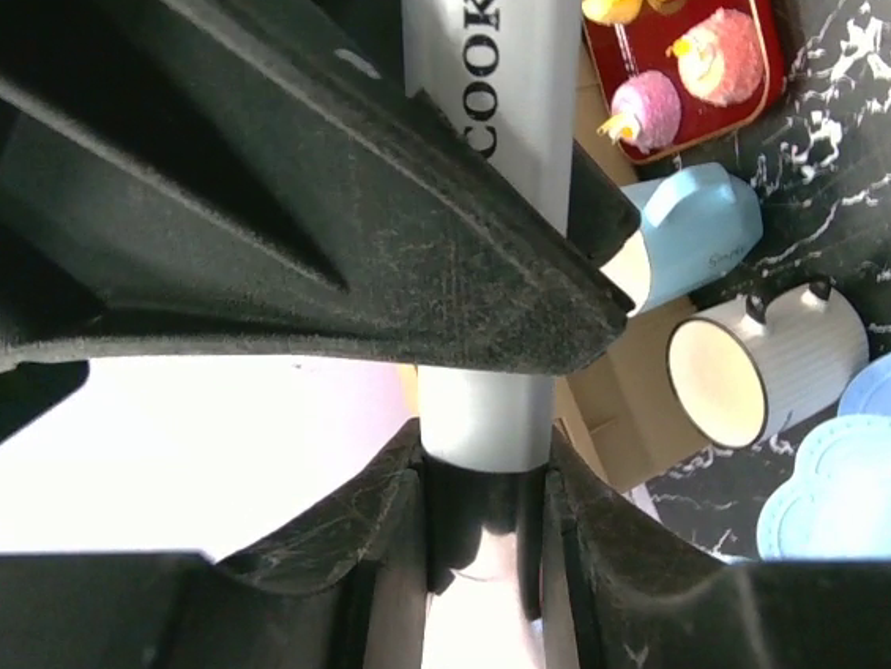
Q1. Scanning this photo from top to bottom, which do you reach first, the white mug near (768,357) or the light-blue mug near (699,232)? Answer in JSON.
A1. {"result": "the light-blue mug"}

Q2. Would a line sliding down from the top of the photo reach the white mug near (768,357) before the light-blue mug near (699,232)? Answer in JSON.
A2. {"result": "no"}

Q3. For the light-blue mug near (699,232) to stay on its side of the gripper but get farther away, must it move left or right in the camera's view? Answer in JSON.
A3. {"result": "right"}

